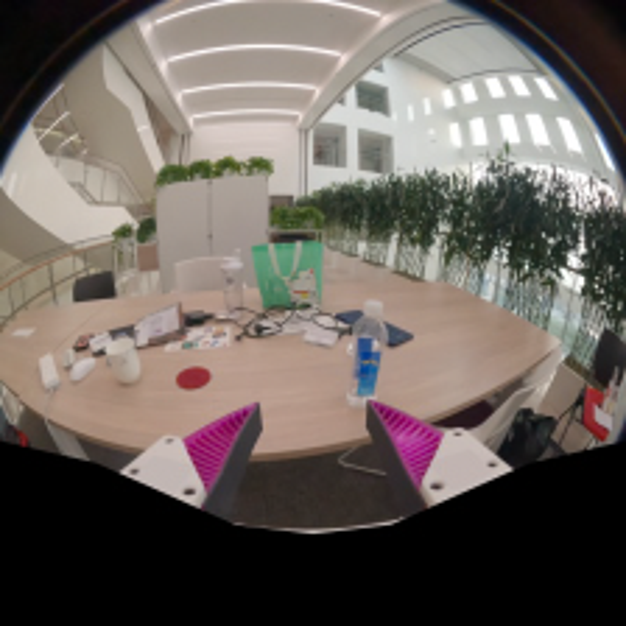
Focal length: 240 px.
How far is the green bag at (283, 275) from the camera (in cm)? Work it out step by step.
True size ~ 23.7 cm
Edge pixels: (257, 278), (318, 273)
Size in the image = sqrt((318 - 257)**2 + (278 - 273)**2) = 61 px
Depth = focal length * true size / size in the image = 240 * 23.7 / 61 = 93.2 cm
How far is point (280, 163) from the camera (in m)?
6.232
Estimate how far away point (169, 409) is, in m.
0.395
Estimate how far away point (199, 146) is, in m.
5.509
